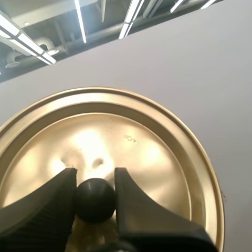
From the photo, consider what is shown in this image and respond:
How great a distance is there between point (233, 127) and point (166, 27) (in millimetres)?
277

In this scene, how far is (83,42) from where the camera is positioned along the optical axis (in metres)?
4.070

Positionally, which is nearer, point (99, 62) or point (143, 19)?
point (99, 62)

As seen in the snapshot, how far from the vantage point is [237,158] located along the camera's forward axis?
1.641 ft

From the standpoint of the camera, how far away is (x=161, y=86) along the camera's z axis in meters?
0.450

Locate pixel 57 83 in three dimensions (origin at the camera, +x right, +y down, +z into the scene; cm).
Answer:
(-14.4, -8.9, 42.5)

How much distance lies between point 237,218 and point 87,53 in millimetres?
546

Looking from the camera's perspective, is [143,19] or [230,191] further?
[143,19]

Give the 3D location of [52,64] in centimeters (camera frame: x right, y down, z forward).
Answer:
(-15.3, -12.9, 41.8)

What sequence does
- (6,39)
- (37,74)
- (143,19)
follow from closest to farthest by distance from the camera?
(37,74), (6,39), (143,19)

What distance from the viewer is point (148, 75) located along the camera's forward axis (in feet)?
1.458

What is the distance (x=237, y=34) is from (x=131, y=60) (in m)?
0.246

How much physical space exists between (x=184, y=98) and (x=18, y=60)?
168.14 inches

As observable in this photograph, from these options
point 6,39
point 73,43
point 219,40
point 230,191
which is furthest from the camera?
point 73,43

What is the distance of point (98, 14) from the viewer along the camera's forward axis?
413.7 cm

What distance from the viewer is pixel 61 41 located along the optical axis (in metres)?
3.998

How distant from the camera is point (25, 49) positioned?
3.302 metres

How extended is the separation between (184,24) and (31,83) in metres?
0.349

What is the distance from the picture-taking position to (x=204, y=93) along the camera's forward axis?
464mm

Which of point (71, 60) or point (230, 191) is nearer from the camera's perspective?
point (71, 60)

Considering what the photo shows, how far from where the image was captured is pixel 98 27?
4.244 m

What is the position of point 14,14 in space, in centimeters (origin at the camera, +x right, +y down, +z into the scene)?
(-166.4, -167.5, 294.3)

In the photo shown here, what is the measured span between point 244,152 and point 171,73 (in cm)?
26.3
